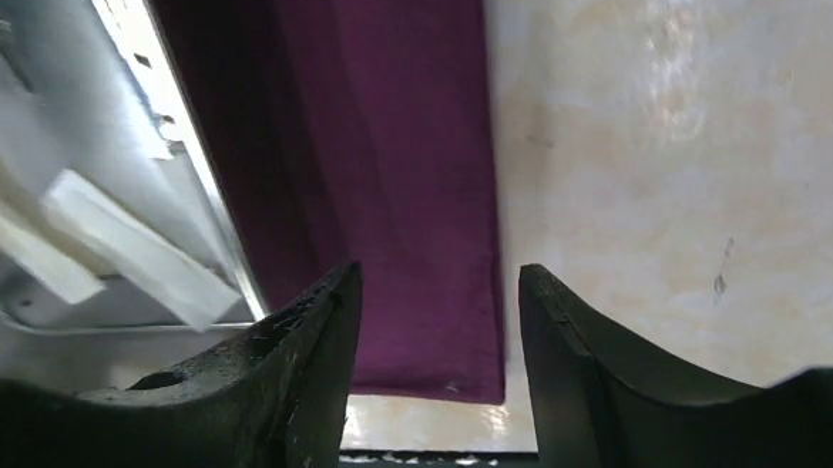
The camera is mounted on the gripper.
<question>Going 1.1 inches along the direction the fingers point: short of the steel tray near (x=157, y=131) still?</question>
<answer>Yes.</answer>
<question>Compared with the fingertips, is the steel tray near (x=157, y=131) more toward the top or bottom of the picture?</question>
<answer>Top.</answer>
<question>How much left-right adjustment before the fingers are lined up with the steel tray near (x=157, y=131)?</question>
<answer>Left by 3.5 inches.</answer>
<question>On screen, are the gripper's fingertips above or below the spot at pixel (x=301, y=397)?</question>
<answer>Above.</answer>
